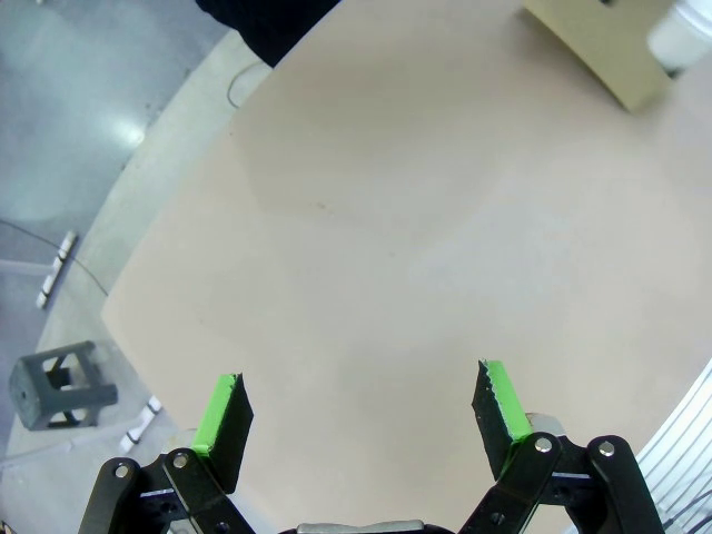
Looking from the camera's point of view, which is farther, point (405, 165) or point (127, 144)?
point (127, 144)

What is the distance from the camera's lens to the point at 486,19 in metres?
0.39

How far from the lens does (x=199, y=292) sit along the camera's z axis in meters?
0.45

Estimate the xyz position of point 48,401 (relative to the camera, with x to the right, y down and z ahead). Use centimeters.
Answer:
(-126.2, 52.6, 125.5)

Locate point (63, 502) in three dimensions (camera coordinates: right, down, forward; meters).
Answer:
(-1.804, 1.418, 1.722)

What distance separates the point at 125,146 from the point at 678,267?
80.24 inches

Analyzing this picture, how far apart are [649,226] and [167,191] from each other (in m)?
1.67

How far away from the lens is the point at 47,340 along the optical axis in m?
1.77

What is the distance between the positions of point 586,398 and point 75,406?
1.82 m

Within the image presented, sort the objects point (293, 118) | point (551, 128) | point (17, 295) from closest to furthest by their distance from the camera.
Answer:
point (551, 128)
point (293, 118)
point (17, 295)

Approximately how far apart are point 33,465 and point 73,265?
1.47 m

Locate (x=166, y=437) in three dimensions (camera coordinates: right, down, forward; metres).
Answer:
(-0.809, 0.704, 1.495)

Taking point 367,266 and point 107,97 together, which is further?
point 107,97

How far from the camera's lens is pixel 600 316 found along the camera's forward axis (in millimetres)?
345

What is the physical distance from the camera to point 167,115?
1.59 metres

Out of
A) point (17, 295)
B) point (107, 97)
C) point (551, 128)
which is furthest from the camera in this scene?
point (17, 295)

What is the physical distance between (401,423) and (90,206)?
1.95 meters

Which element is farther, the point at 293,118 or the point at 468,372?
the point at 293,118

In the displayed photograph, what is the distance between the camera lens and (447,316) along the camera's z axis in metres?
0.38

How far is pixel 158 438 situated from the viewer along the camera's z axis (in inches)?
59.20

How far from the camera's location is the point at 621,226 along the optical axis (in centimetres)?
34.4

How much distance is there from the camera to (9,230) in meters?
1.80

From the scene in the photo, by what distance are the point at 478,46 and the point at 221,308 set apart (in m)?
0.42
